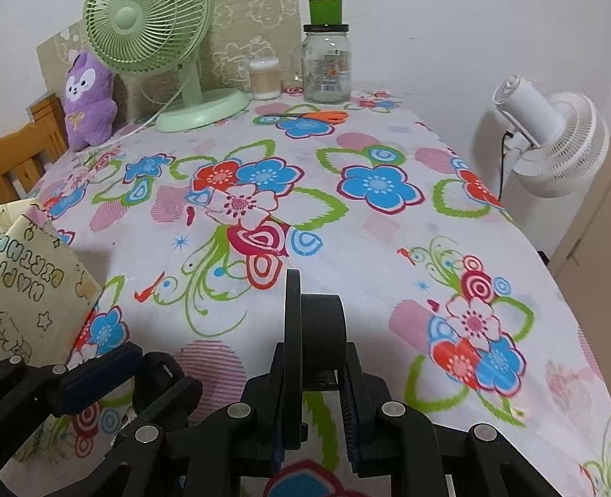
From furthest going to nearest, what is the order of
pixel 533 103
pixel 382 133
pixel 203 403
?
pixel 533 103 > pixel 382 133 > pixel 203 403

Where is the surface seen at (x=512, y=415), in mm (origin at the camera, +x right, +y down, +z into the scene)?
(115, 89, 117)

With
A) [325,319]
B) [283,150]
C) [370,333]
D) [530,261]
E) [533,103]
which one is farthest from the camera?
[533,103]

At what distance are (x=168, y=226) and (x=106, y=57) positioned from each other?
13.33 inches

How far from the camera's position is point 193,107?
44.5cm

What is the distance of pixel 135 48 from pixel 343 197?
35.9 centimetres

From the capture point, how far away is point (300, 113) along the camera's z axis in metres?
0.425

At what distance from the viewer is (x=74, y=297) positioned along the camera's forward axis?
166 mm

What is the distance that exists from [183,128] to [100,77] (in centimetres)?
24.6

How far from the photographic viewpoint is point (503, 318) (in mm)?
164

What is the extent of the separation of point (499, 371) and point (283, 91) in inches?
22.52

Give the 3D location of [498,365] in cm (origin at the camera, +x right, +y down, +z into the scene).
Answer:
(11.5, 6.7, 14.2)

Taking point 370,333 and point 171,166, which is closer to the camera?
point 370,333

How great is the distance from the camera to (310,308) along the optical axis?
0.113 meters

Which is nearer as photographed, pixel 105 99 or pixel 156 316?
pixel 156 316

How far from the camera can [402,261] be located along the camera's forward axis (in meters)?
0.205

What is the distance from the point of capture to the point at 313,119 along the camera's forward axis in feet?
1.333

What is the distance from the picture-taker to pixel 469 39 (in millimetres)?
475

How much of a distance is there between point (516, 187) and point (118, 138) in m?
1.063

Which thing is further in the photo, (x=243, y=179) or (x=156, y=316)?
(x=243, y=179)

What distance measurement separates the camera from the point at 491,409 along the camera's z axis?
0.378ft

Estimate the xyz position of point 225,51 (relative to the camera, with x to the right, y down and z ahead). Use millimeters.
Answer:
(-161, -395, 492)

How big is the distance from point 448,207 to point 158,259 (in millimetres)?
253
